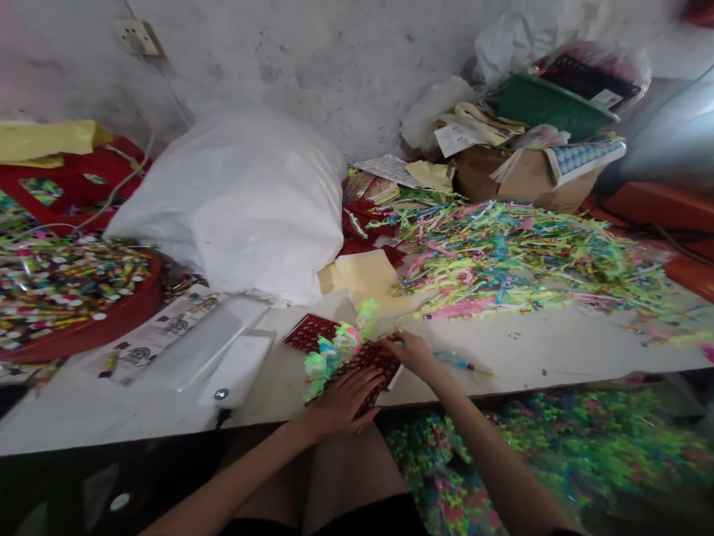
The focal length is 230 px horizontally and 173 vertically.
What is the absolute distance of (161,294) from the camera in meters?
0.601

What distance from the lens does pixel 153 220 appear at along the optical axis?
517 mm

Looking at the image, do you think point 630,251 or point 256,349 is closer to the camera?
point 256,349

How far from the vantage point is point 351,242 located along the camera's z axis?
0.779 meters

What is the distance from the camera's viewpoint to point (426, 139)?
899 millimetres

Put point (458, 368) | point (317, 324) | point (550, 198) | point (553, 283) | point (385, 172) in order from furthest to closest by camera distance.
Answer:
1. point (385, 172)
2. point (550, 198)
3. point (553, 283)
4. point (317, 324)
5. point (458, 368)

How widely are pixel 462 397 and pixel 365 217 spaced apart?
0.694 metres

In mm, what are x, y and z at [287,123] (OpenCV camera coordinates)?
(-211, -585, 736)

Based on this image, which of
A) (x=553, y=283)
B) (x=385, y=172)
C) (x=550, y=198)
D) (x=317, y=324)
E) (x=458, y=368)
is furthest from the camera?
(x=385, y=172)

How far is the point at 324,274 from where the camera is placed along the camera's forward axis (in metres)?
0.680

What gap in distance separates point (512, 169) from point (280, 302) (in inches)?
32.27

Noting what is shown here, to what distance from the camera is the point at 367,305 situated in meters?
0.374

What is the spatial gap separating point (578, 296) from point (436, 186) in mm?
687

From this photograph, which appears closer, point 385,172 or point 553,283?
point 553,283

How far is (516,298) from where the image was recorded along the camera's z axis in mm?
570

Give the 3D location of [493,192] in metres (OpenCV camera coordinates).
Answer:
(0.460, -0.340, 0.756)

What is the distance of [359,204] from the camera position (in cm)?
86.3

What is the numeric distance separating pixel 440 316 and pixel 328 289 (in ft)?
0.967

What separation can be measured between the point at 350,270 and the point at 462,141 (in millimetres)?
622

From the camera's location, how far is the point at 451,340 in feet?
1.629

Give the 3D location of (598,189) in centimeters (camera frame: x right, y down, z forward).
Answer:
(114.5, -49.2, 102.1)

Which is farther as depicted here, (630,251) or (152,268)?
(630,251)

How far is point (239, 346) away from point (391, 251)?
51.8 centimetres
